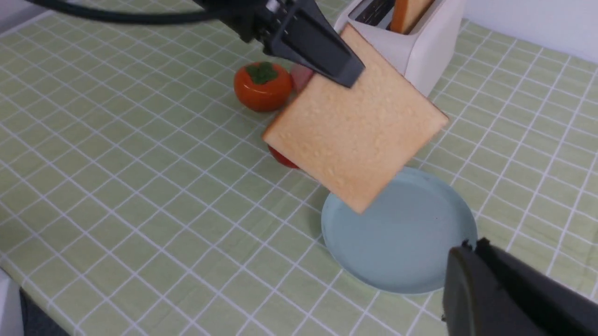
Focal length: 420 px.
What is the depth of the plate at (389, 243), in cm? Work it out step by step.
Real span ≈ 18.2 cm
Edge pixels: (335, 258), (470, 211)
Span in the image = √((470 − 335)² + (258 − 211)²) = 143 px
Distance from the camera = focal length × real span / span in the image = 420 × 18.2 / 143 = 53.5 cm
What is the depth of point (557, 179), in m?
0.581
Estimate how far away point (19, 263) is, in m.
0.520
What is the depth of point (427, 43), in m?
0.523
